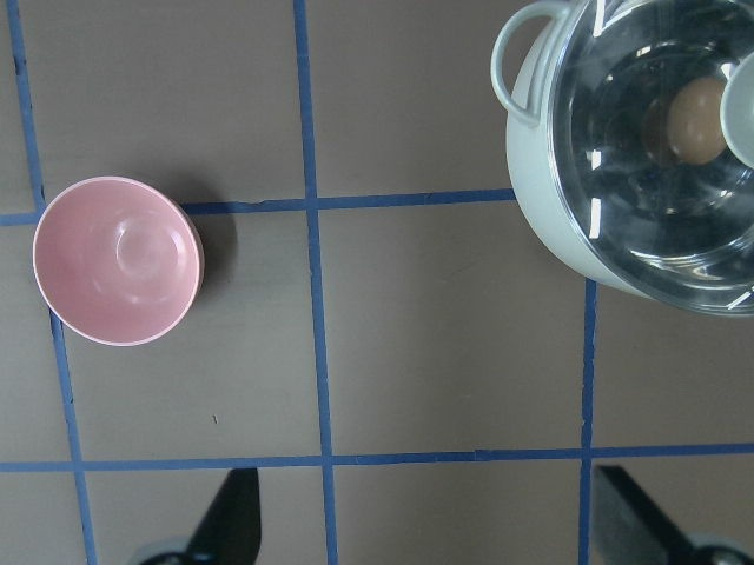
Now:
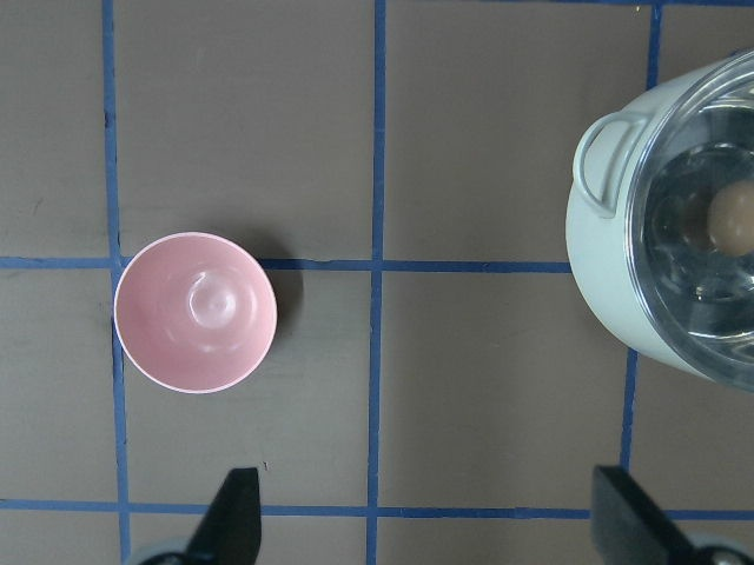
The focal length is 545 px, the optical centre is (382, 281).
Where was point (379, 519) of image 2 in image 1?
[335, 468]
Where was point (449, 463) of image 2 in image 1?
[402, 407]
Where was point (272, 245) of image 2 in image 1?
[200, 188]
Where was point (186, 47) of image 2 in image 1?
out of view
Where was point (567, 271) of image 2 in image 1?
[512, 198]
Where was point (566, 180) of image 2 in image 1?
hidden
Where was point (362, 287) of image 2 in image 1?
[298, 228]
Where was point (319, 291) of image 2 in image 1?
[253, 234]
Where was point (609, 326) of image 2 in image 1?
[558, 253]
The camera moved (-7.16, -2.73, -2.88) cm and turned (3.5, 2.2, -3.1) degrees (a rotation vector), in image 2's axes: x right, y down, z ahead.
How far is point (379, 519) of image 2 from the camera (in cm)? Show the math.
Match in image 1: (335, 468)
Lens distortion: small
With the camera's turn undone = (335, 468) rotated by (-3.5, -2.2, 3.1) degrees = (301, 503)
Shift in x = 301 − 379 = -78 px
Pixels from centre = 301 − 382 = -81 px
Depth = (focal length × move right − pixels from centre × move ahead) ÷ shift = (545 × (-7.16) − (-81) × (-2.88)) ÷ (-78) = (-3902.2 − 233.28) ÷ (-78) = -4135.48 ÷ (-78) = 53.0 cm
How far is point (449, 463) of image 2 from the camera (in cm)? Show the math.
Match in image 1: (402, 407)
Lens distortion: small
With the camera's turn undone = (402, 407) rotated by (-3.5, -2.2, 3.1) degrees = (373, 443)
Shift in x = 373 − 449 = -76 px
Pixels from centre = 373 − 382 = -9 px
Depth = (focal length × move right − pixels from centre × move ahead) ÷ shift = (545 × (-7.16) − (-9) × (-2.88)) ÷ (-76) = (-3902.2 − 25.92) ÷ (-76) = -3928.12 ÷ (-76) = 51.7 cm
